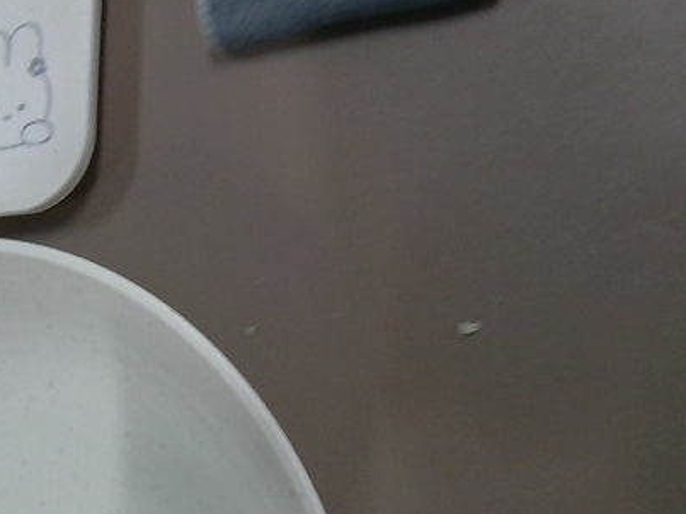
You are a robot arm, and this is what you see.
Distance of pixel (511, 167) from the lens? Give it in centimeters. around 28.6 centimeters
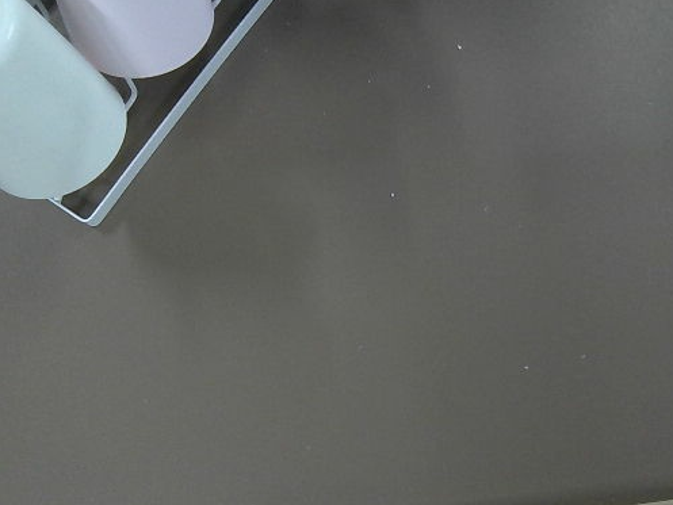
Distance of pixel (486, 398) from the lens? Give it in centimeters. around 37.7 centimeters
